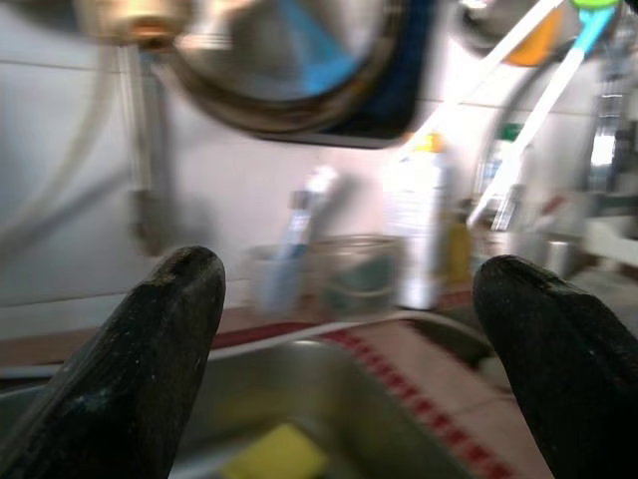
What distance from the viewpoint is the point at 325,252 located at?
1.468 feet

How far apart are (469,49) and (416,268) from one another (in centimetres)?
33.0

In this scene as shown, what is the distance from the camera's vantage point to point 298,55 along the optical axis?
0.388 m

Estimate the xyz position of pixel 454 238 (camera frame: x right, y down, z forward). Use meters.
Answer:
(0.199, 0.000, 0.603)

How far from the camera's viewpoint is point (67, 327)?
16.68 inches

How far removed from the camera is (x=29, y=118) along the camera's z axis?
1.208 feet

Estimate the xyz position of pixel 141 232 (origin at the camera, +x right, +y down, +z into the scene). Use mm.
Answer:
(-168, -6, 371)

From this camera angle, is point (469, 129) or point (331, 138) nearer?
point (331, 138)

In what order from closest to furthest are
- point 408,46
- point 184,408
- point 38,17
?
point 184,408
point 38,17
point 408,46

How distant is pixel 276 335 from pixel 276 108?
0.244 metres

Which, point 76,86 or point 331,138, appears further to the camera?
point 331,138

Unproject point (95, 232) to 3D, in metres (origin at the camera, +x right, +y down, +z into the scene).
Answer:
(-0.235, -0.006, 0.413)

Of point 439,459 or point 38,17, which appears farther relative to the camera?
point 38,17

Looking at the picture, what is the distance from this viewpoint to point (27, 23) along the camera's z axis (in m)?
0.354

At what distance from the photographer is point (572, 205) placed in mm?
669

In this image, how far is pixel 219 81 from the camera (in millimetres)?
385

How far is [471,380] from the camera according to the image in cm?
37.3

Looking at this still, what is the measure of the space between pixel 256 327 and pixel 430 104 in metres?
0.387

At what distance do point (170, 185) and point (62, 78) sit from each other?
136mm

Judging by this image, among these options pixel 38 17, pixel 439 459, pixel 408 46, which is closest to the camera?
pixel 439 459

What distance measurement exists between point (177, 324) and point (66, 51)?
1.344 feet

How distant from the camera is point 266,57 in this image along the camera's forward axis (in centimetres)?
38.3

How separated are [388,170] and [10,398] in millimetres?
460
